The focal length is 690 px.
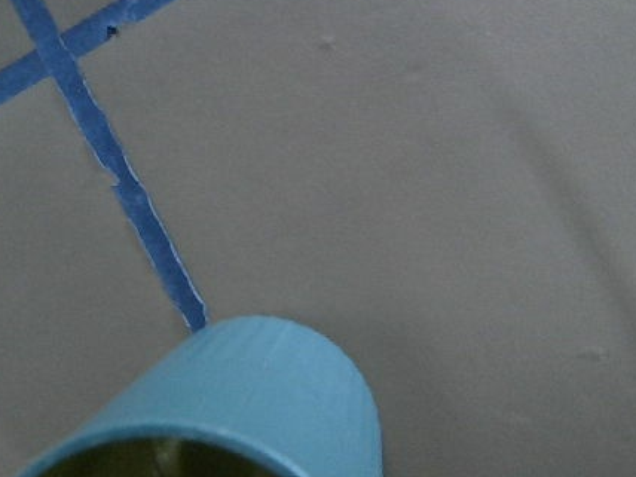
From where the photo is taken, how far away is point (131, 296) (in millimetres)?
229

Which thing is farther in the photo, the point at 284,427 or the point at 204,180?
the point at 204,180

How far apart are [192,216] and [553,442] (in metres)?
0.134

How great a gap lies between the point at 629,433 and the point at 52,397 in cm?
18.6

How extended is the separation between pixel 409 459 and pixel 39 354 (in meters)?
0.128

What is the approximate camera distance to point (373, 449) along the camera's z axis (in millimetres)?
197

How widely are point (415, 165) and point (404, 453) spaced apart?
0.302 feet

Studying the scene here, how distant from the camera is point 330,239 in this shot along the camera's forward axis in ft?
0.720

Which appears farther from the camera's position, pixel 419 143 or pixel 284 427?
pixel 419 143

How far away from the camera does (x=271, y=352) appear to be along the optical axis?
191 mm

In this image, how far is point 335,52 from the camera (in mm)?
212

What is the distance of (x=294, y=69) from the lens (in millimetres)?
214

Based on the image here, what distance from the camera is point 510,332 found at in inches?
8.51

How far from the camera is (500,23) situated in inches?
8.07

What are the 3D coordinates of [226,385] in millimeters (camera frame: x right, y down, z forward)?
(-21, 34, 164)

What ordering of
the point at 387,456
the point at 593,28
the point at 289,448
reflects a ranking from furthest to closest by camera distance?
the point at 387,456 > the point at 593,28 > the point at 289,448

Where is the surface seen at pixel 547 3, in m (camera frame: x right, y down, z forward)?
(0.069, -0.071, 0.203)

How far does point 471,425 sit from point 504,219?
0.216 feet

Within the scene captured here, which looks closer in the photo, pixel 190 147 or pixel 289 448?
pixel 289 448

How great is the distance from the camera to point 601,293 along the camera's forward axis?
21.1 centimetres

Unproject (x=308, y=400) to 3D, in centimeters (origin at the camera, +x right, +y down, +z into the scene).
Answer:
(-0.2, 4.0, 17.2)

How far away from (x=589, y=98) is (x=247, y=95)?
105 millimetres

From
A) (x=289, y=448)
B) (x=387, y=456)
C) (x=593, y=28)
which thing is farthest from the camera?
(x=387, y=456)
